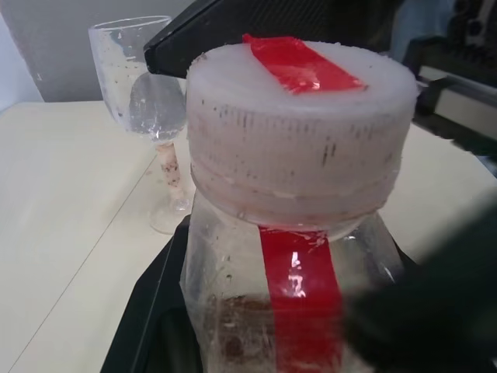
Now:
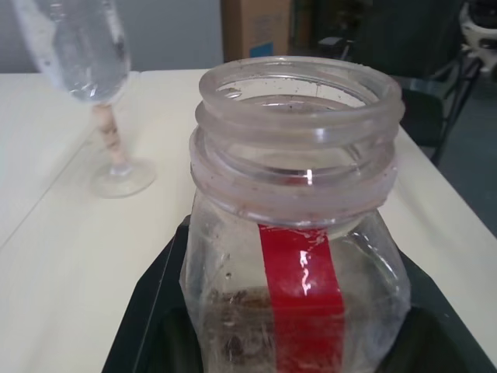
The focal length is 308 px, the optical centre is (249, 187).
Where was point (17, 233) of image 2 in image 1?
[83, 264]
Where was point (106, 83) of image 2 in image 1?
[169, 125]
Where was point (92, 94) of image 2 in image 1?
[156, 134]
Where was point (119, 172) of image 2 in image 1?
[178, 207]
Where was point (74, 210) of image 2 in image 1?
[135, 244]
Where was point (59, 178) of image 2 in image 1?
[121, 209]
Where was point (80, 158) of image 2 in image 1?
[141, 189]
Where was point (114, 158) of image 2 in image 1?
[174, 193]
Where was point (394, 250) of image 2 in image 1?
on the gripper
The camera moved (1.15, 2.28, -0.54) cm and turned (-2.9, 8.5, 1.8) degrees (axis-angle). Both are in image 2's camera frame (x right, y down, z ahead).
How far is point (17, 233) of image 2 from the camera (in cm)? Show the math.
Same point in image 1: (83, 264)
Lens distortion: too large to triangulate
Depth ≈ 26.0 cm
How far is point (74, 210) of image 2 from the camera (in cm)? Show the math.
Same point in image 1: (135, 244)
Lens distortion: small
Without the rotation = (135, 244) rotated by (2.9, -8.5, -1.8) degrees = (83, 236)
Shift in y = 236 − 210 = 26 px
Pixels from centre = 236 − 187 = 49 px
Depth = (focal length × move down − pixels from centre × move ahead) / shift = (308 × 2.28 − 49 × (-0.54)) / 26 = (702.24 − (-26.46)) / 26 = 728.7 / 26 = 28.0 cm
